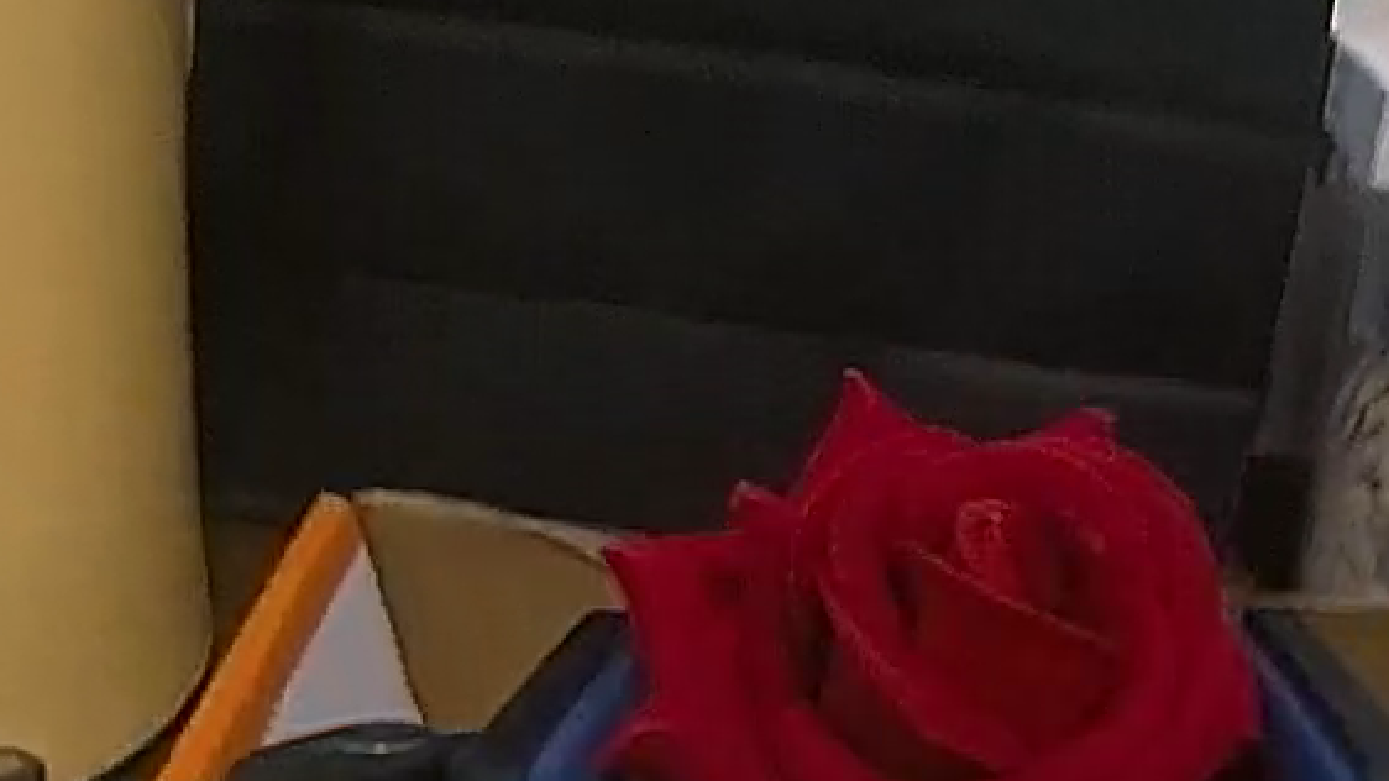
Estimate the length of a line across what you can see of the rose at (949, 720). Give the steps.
Actual size ≈ 4.3 cm
Edge pixels: (639, 693), (1255, 748)
Size in the image = √((1255 − 639)² + (748 − 693)²) = 618 px
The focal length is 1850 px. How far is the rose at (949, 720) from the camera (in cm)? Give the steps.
Distance from the camera = focal length × actual size / size in the image = 1850 × 4.3 / 618 = 12.9 cm
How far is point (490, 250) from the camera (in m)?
0.413
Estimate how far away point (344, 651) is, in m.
0.281
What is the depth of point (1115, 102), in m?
0.401
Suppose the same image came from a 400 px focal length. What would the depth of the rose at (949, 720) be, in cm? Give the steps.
Distance from the camera = focal length × actual size / size in the image = 400 × 4.3 / 618 = 2.8 cm
